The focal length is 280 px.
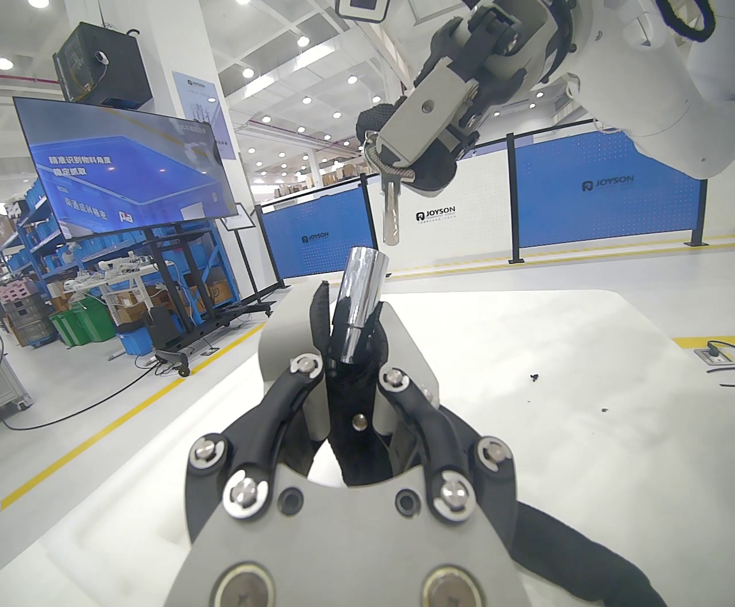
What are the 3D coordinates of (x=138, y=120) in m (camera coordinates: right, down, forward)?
(-1.521, -1.340, 1.841)

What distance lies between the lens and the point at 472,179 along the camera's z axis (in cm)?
263.3

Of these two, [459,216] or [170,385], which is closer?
[170,385]

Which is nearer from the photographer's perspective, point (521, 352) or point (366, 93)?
point (521, 352)

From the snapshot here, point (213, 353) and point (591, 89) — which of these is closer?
point (591, 89)

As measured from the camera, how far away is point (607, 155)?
2.147m

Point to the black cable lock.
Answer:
(357, 396)

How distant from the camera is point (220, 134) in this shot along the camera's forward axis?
2.974 m

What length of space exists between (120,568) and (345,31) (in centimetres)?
513.4

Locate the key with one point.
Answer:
(391,214)

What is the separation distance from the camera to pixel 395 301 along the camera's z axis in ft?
2.118

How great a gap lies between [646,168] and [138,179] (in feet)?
13.034

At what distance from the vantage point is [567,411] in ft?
0.866

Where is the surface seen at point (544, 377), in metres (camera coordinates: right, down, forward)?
(0.229, 0.081, 0.317)

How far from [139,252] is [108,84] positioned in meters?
1.511

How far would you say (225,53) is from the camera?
3367 mm

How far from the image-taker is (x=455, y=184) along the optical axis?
271.3 cm

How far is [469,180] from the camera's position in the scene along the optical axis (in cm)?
264.8

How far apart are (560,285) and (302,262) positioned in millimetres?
2904
